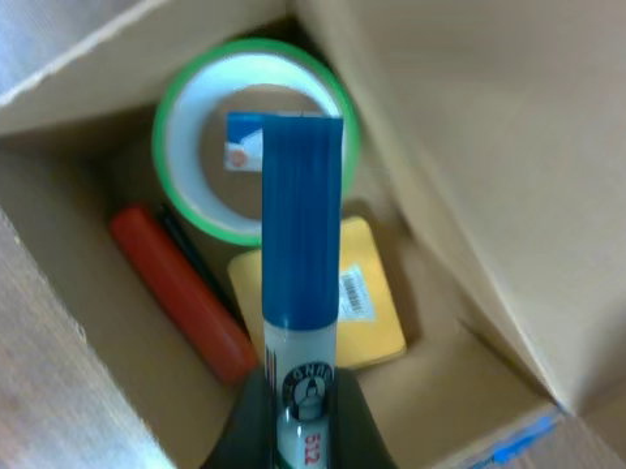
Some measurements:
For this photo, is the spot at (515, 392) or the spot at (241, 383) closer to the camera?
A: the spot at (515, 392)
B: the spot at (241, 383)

A

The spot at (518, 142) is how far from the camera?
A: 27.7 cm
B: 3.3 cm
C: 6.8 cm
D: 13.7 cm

D

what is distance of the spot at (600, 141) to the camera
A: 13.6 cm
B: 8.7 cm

A

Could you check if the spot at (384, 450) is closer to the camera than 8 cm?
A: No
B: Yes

B

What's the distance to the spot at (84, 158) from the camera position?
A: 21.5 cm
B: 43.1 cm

A

